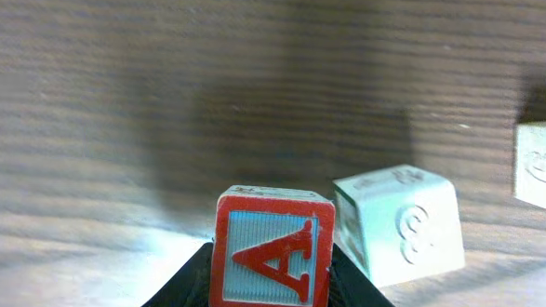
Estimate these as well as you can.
depth reading for the nearly plain cream block at 401,226 ... 4 in
the red-framed block at 272,254 depth (from camera) ... 3 in
distance camera to the point at 298,6 ... 4 in
measured distance the nearly plain cream block at 401,226 to the red-framed block at 272,254 ... 2 in
farther from lens, the point at 316,272 or the point at 193,235 ... The point at 193,235
true distance the point at 316,272 to the point at 18,173 ... 5 in
camera depth of the point at 18,173 ... 4 in
lens-to-point at 73,30 distance ... 4 in
